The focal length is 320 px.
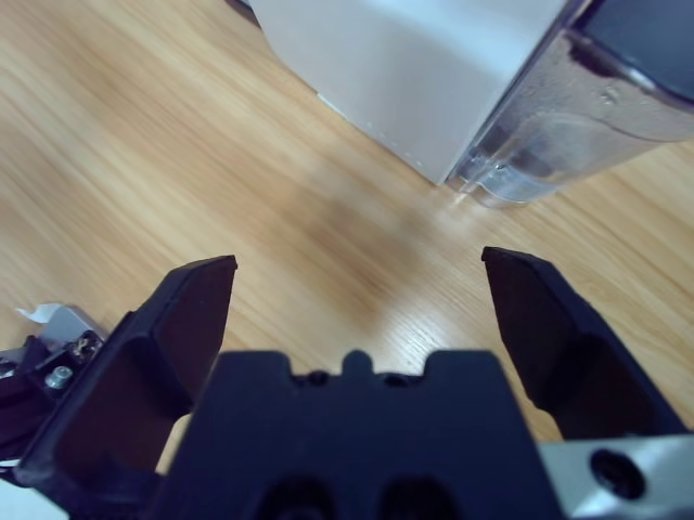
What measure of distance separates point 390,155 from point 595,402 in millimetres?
230

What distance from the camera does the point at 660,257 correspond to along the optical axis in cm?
24.7

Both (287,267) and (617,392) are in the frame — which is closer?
(617,392)

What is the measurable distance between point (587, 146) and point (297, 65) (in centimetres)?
20.8

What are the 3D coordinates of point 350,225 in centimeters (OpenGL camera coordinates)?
(-0.4, 4.0, -26.3)

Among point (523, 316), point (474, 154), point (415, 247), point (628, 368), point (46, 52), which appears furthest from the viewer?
point (46, 52)

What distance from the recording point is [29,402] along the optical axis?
0.221 meters

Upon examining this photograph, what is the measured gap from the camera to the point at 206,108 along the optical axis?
27.2 centimetres

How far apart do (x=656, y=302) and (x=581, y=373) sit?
250 millimetres

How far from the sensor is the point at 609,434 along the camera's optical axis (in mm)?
66

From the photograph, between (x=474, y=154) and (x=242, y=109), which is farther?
(x=242, y=109)

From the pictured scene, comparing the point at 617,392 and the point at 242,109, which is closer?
the point at 617,392

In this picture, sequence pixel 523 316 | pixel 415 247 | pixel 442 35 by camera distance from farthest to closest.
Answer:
1. pixel 415 247
2. pixel 442 35
3. pixel 523 316

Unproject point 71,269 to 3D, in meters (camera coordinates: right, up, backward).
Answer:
(-0.250, 0.005, -0.279)

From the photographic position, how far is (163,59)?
275 millimetres

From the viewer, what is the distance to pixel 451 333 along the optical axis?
0.844 ft

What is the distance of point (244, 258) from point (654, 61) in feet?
0.849

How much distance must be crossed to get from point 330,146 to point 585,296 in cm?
23.5

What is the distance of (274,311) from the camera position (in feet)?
0.875

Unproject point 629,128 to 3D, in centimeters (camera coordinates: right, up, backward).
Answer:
(9.5, 5.1, -10.9)

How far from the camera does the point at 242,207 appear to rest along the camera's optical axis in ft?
0.884

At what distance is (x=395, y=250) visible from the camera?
261 mm

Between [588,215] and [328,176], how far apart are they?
0.208 meters
